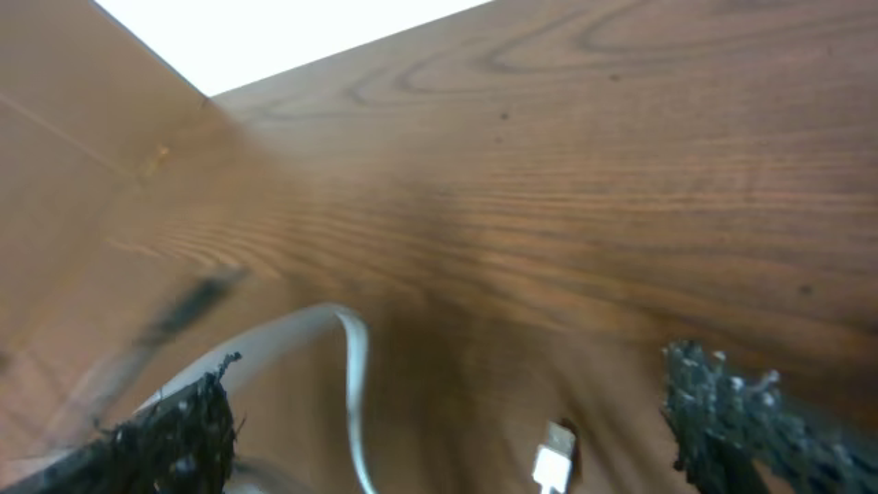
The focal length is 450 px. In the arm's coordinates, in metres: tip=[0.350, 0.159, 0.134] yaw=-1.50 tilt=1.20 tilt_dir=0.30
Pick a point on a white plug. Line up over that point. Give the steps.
White plug: at (553, 460)
Spot straight below the gripper: below the picture
Error right in the picture: about -0.017 m
Error up in the picture: about 0.022 m
Picture right, in the arm's axes = (cos(yaw), sin(yaw)) = (cos(-1.50), sin(-1.50)) = (0.071, -0.997)
Picture up, in the arm's axes = (-sin(yaw), cos(yaw)) = (0.997, 0.071)
Move = error right * picture right + error up * picture up = -0.017 * (0.071, -0.997) + 0.022 * (0.997, 0.071) = (0.021, 0.019) m
Goal = tip + move = (0.350, 0.159) + (0.021, 0.019) = (0.371, 0.178) m
Length of the move = sqrt(0.021^2 + 0.019^2) = 0.028 m
Lined up already (within 0.02 m)? 0.028 >= 0.02, so no
